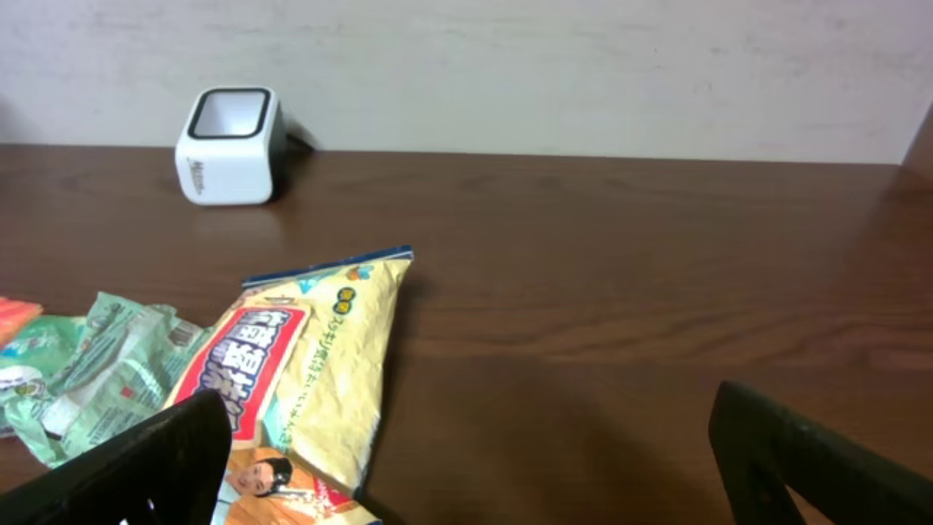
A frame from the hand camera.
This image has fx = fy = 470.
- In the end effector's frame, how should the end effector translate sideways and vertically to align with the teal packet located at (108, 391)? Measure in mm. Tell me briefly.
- Move the gripper 180 mm left and 88 mm down.
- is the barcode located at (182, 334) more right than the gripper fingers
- no
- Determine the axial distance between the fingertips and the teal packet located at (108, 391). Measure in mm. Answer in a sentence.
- In the pointing direction, the distance still to close between the jaws and the teal packet located at (108, 391) is 115 mm.
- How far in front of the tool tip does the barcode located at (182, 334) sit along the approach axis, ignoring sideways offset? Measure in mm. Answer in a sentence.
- To be level with the barcode located at (182, 334), the gripper must still advance 174 mm.
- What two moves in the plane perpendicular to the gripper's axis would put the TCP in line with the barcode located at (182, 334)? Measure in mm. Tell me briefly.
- Shift 175 mm left and 92 mm down.
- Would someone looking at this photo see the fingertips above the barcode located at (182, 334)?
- No.
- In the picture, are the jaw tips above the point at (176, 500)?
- Yes.
